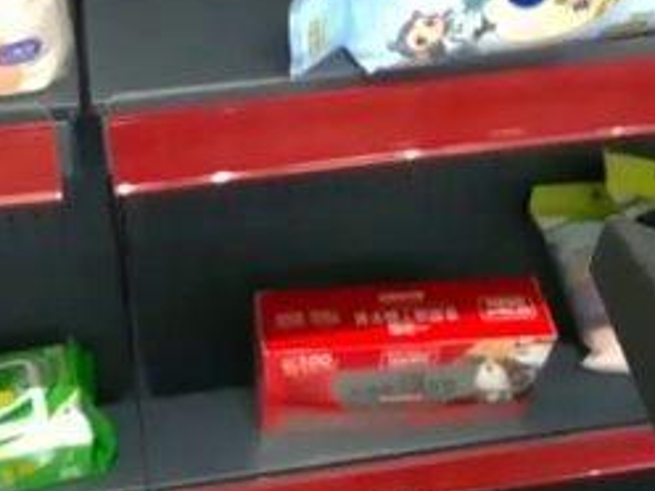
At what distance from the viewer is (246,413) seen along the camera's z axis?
73.5 centimetres

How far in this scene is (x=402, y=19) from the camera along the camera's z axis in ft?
1.34

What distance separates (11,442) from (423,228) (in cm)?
46.1

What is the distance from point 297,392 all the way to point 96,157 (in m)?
0.33

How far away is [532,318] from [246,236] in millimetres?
274

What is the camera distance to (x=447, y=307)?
703mm

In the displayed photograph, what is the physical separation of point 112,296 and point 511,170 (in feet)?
1.36

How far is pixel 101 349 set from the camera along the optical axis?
751 millimetres

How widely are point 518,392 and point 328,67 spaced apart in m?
0.41

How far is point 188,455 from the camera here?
701 mm

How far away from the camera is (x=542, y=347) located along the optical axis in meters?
0.71

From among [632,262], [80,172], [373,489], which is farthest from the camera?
[373,489]

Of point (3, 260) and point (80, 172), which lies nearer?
point (80, 172)

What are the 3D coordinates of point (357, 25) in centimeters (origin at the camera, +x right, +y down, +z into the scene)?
(1.3, -10.6, 42.6)

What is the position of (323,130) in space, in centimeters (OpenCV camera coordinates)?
(-0.3, -5.6, 43.1)

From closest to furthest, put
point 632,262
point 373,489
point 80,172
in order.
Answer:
point 632,262, point 80,172, point 373,489

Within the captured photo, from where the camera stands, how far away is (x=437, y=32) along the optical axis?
0.42 meters

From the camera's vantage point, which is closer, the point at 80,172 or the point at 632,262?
the point at 632,262

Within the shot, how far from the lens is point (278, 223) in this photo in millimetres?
834

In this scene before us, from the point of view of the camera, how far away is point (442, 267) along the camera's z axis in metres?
0.87

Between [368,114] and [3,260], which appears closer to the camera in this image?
[368,114]

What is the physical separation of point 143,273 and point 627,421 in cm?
45.2

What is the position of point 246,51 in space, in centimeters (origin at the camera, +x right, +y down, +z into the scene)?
(-4.2, -9.7, 43.6)
